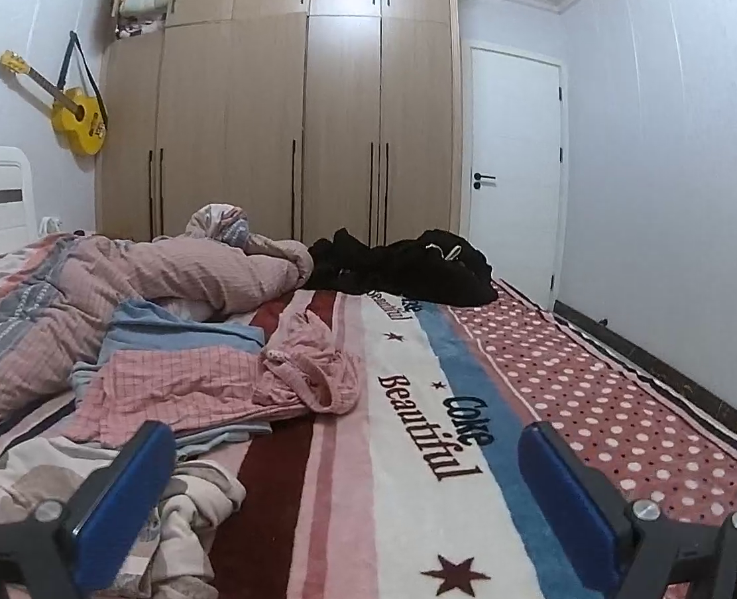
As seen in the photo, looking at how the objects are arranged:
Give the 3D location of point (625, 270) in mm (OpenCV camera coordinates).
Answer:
(1618, -188, 2177)

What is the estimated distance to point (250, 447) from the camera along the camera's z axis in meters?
0.463

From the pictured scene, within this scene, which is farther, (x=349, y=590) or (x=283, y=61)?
(x=283, y=61)

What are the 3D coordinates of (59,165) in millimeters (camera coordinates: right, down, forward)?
(-1627, -727, 1613)

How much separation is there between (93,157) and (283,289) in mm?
1797

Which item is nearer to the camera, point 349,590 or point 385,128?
point 349,590

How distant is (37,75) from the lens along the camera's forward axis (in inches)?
47.04

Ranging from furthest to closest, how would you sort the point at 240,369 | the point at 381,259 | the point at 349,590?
the point at 381,259 > the point at 240,369 > the point at 349,590

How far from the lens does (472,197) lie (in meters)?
2.812

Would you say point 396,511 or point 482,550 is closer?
point 482,550

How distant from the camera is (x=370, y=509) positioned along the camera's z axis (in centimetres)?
37.2

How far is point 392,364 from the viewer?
0.739m

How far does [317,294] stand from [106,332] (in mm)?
699

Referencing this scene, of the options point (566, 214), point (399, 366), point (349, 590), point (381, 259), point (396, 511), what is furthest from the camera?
point (566, 214)

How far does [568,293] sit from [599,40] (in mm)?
1944

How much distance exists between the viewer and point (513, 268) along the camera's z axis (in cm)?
298.1

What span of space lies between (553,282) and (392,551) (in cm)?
311.6

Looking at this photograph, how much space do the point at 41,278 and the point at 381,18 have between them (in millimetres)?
2161

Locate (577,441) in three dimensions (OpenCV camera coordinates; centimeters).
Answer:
(28.1, 18.7, 46.7)

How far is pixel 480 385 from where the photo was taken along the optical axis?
0.661 metres

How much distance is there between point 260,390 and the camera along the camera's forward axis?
506 mm

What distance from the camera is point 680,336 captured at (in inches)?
65.69

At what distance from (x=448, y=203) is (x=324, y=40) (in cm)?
117.6
